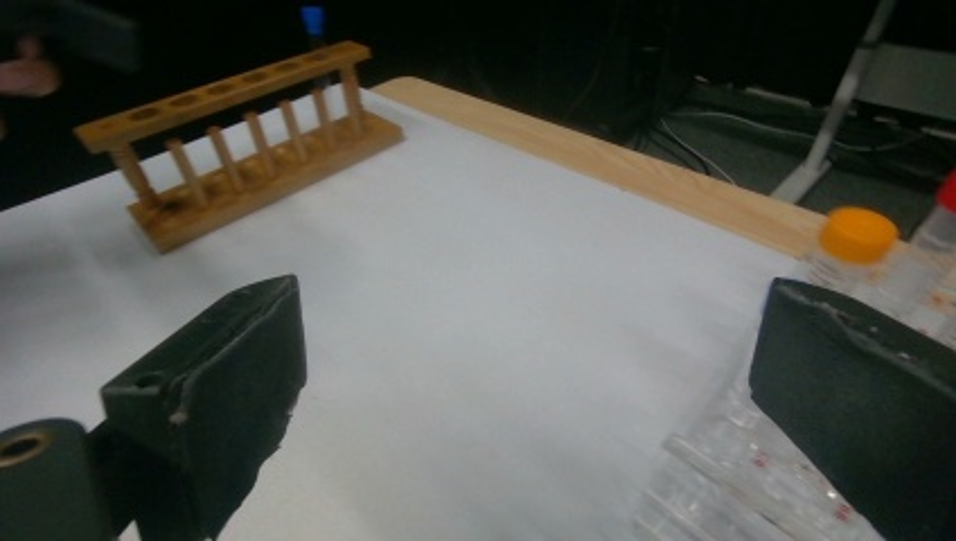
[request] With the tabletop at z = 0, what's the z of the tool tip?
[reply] I'd estimate 14.9 cm.
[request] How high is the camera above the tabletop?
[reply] It's 23.0 cm up.
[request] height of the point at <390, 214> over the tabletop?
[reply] It's 0.0 cm up.
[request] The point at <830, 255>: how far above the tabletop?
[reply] It's 11.0 cm up.
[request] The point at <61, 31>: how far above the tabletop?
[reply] Its height is 16.5 cm.
